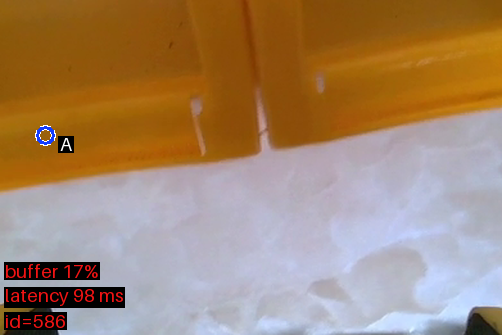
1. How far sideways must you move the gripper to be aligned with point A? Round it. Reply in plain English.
To be in line with point A, the fingertips should slide 5 cm left.
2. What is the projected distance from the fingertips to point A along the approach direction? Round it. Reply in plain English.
The gripper's remaining advance to be level with point A is 4 cm.
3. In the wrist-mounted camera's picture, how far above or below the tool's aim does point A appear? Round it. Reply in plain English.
On the wrist cam picture, point A is away from where the fingers aim, vertically, by 2 cm up.
